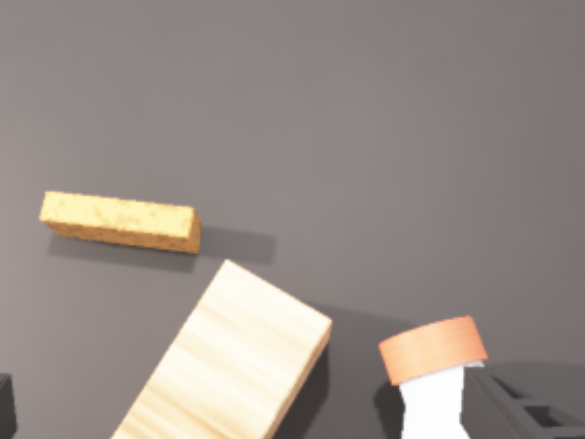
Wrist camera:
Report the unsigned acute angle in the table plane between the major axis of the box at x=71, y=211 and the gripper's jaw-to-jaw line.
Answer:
Around 10 degrees.
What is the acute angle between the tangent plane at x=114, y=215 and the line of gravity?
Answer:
Around 89 degrees.
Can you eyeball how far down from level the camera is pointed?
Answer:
Around 70 degrees.
